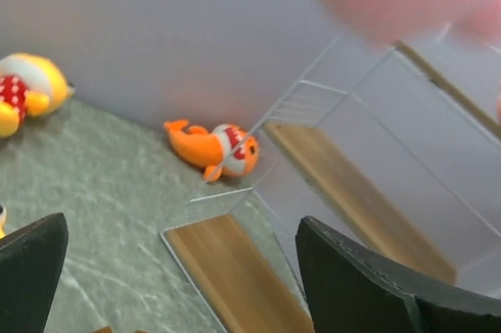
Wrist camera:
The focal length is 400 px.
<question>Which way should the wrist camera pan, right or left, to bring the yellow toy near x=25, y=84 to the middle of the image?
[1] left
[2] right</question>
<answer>1</answer>
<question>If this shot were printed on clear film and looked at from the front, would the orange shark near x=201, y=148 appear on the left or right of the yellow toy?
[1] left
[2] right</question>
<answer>2</answer>
